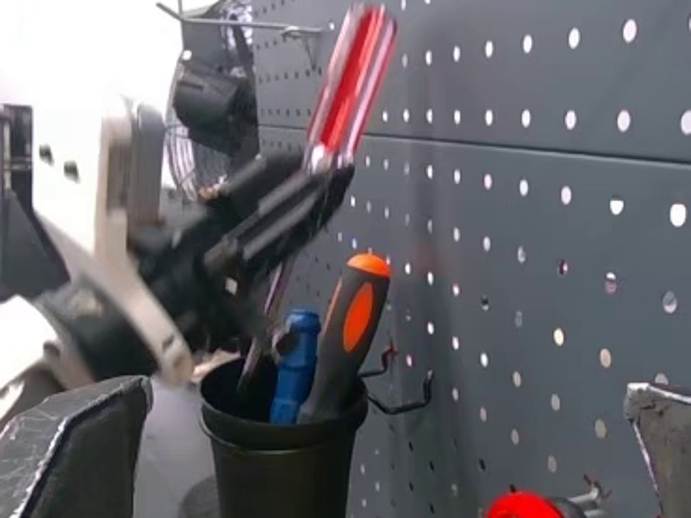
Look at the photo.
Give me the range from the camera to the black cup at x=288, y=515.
Roughly 0.350 m from the viewpoint.
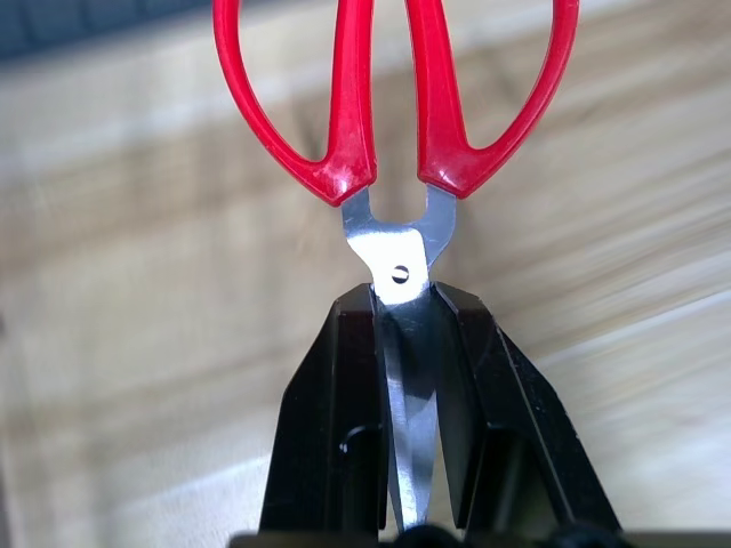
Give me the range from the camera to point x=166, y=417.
Roughly 0.140 m from the viewpoint.
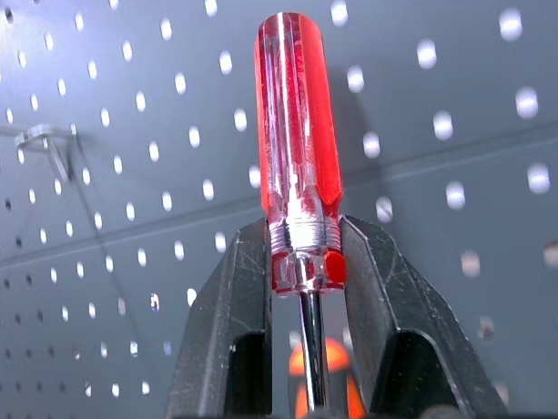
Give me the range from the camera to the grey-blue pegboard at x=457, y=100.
Roughly 0.123 m from the viewpoint.
